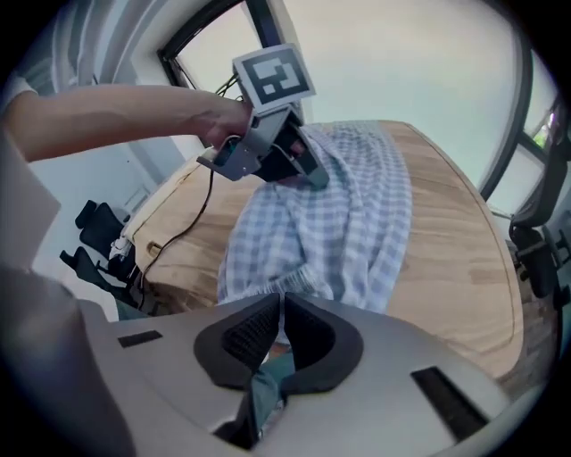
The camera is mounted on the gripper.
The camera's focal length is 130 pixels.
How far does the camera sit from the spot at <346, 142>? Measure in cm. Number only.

29.4

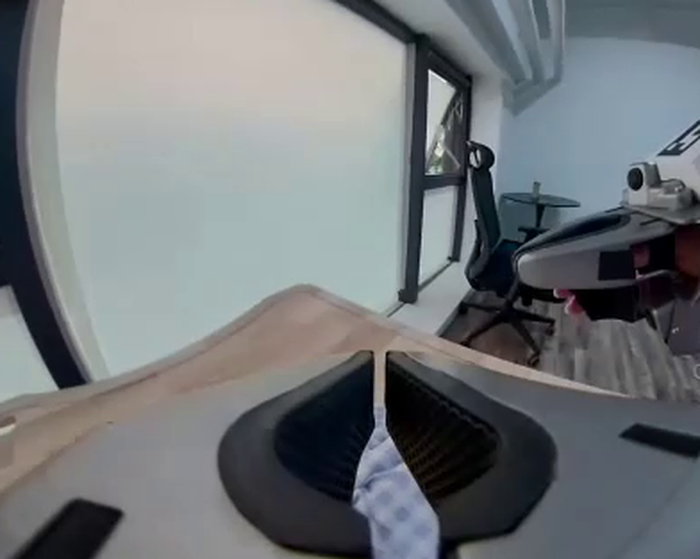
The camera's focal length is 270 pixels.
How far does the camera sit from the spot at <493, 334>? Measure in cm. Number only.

166.6

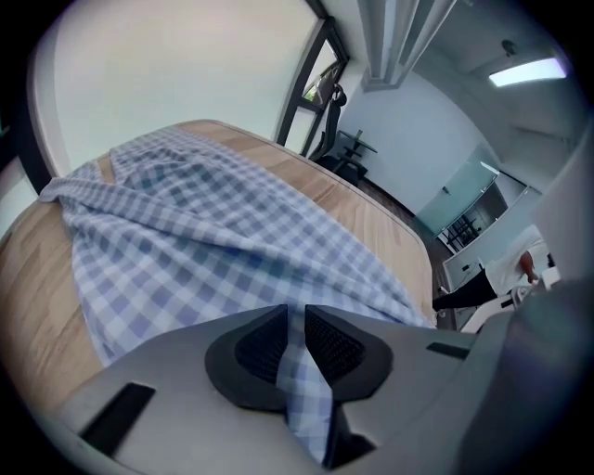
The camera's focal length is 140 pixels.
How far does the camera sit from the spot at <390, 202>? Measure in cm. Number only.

268.3

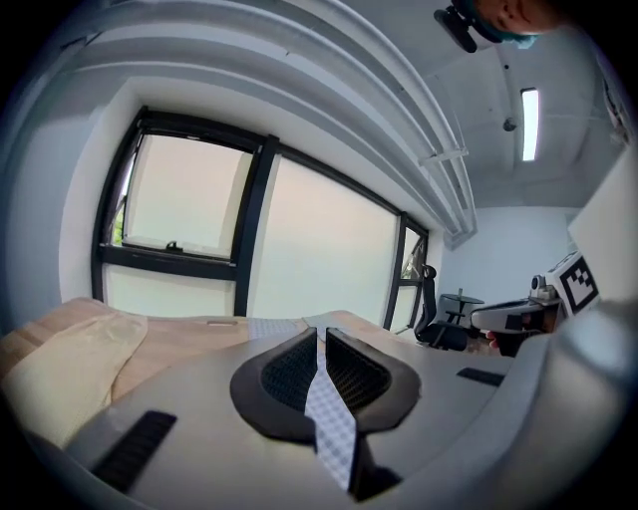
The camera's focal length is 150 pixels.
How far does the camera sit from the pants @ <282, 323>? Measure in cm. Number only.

61.8

